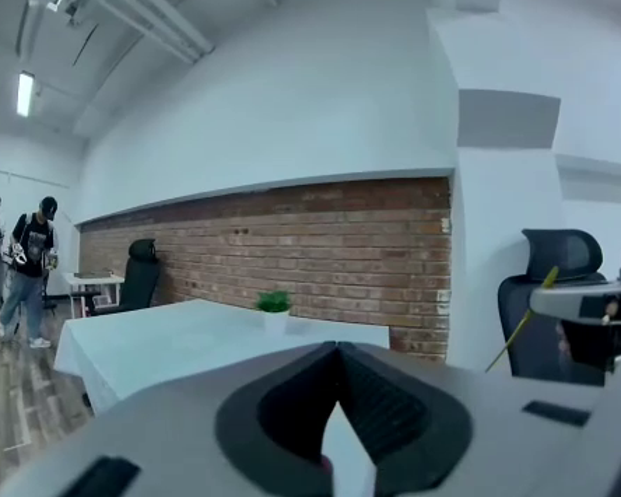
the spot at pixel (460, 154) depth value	61.0cm
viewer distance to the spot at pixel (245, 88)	113.2cm
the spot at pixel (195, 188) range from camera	124.5cm
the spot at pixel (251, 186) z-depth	109.6cm
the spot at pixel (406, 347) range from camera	84.0cm
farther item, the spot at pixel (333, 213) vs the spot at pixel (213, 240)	The spot at pixel (213, 240)
